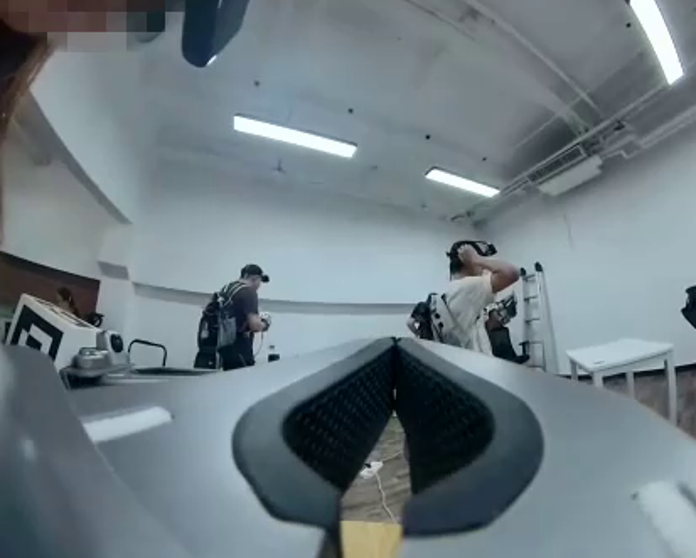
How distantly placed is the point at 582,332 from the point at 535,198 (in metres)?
2.031

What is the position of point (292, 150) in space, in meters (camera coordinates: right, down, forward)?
(-0.716, -1.490, 2.810)

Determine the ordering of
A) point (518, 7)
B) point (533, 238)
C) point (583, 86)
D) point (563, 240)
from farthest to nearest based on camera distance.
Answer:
point (533, 238) → point (563, 240) → point (583, 86) → point (518, 7)

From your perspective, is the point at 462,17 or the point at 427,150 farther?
the point at 427,150

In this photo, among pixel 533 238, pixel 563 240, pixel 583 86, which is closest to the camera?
pixel 583 86

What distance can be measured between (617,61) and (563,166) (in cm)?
135.2

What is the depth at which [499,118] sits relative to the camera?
2.097 meters

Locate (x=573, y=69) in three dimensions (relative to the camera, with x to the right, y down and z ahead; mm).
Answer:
(2189, -1975, 1318)

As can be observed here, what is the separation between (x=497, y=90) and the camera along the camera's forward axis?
69.24 inches

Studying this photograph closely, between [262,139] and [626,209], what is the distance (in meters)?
4.367

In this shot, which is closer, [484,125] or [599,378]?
[599,378]

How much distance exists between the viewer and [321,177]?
3.185 metres

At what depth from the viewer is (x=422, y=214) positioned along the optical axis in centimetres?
383.9

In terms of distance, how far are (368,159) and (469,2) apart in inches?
82.09

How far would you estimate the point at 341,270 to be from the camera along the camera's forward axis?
11.108ft

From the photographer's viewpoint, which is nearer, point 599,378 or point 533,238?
point 599,378

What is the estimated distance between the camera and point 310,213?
332.1cm

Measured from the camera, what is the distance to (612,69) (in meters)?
1.126

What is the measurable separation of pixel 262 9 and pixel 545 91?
2.655m

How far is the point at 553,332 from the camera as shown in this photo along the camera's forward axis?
9.188 feet

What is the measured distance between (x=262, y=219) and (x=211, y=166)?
95.7 cm

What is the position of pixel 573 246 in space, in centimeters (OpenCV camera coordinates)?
(286.4, -26.5, 247.6)

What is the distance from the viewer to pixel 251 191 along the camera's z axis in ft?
10.230
